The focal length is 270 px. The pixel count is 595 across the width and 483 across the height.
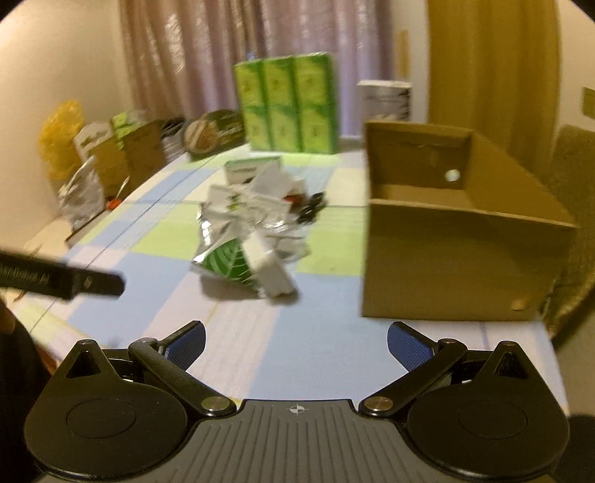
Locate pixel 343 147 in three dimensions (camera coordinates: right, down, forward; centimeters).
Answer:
(13.6, -31.2, 72.6)

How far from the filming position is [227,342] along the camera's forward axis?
0.306 metres

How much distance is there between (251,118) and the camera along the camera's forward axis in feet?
2.249

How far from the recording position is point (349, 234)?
17.04 inches

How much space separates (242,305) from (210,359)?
8.3cm

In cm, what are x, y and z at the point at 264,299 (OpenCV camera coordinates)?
(-3.7, 4.9, 35.0)

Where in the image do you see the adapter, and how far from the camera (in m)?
(272, 271), 0.323 m

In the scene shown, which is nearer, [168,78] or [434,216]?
[434,216]

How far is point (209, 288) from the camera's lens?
37.8 cm

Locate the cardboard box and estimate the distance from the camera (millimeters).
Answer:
(461, 256), 224 millimeters

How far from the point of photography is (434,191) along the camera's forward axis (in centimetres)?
48.8

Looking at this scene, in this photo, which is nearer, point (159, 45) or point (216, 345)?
point (216, 345)

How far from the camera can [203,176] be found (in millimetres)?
656

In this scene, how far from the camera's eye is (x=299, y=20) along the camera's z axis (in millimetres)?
1051

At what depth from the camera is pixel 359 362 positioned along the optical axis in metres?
0.264

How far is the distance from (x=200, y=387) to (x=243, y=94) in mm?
755

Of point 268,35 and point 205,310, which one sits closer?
point 205,310

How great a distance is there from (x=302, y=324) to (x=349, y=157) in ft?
1.659

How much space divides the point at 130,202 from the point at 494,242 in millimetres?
744
